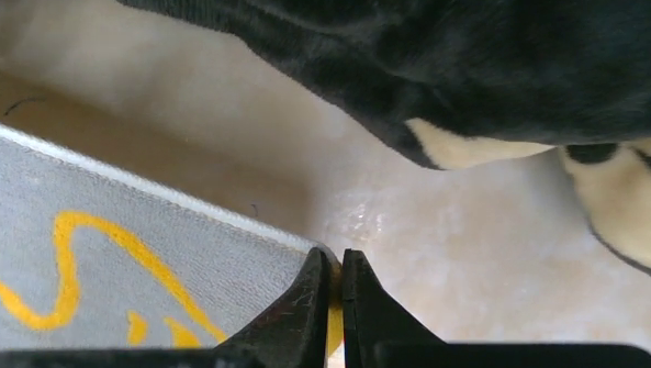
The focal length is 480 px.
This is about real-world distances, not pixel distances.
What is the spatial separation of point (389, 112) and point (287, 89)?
0.070m

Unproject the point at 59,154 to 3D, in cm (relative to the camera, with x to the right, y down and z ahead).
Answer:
(-11.4, -1.3, 21.1)

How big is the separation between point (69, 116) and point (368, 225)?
0.461 ft

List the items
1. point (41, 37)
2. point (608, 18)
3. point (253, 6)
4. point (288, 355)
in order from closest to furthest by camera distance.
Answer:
point (288, 355) → point (608, 18) → point (253, 6) → point (41, 37)

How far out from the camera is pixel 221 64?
0.701ft

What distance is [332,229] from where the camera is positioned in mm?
226

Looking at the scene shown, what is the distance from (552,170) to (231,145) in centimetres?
15.7

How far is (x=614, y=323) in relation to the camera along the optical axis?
0.800 ft

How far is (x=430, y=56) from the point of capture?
0.129m

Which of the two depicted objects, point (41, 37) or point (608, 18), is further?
point (41, 37)

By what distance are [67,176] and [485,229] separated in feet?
0.639

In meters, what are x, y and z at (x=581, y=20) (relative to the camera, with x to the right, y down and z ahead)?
(0.056, -0.036, 0.100)

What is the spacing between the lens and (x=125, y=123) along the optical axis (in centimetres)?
21.3

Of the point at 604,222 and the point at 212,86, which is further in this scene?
the point at 212,86

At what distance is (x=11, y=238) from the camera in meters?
0.217

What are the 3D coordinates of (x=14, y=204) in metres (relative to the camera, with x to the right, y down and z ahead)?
(-0.136, 0.009, 0.215)

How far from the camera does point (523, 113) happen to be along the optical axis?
129 mm

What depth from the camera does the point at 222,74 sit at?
0.214 metres

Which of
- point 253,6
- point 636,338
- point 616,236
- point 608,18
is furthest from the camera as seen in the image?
point 636,338

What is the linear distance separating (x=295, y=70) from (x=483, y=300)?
15.0 cm

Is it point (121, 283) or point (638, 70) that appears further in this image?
point (121, 283)

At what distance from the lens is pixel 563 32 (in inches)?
4.07

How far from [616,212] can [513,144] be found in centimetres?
5.9
